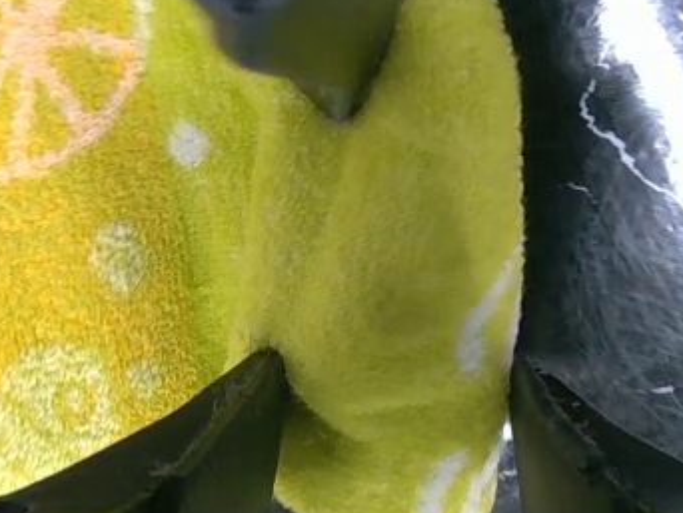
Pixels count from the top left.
**Question:** From this vantage point, how far off is the surface at (x=224, y=186)?
Options: 8.4 centimeters | 4.8 centimeters | 2.8 centimeters | 14.7 centimeters
**Answer:** 14.7 centimeters

**Question:** Is the camera more than 9 centimeters away from the surface at (x=500, y=360)?
Options: No | Yes
**Answer:** Yes

**Question:** depth from camera for the surface at (x=632, y=302)
Options: 14.9 centimeters | 7.5 centimeters
**Answer:** 14.9 centimeters

**Question:** Along the viewing direction, how far away is the surface at (x=248, y=292)?
Options: 14.6 centimeters | 10.3 centimeters
**Answer:** 14.6 centimeters

**Question:** whats closer to the camera the surface at (x=72, y=458) or the surface at (x=510, y=134)
Options: the surface at (x=72, y=458) | the surface at (x=510, y=134)
**Answer:** the surface at (x=510, y=134)

**Question:** Tell me the distance between the surface at (x=248, y=292) and the surface at (x=632, y=302).
Options: 7.4 centimeters | 3.5 centimeters | 1.7 centimeters
**Answer:** 7.4 centimeters

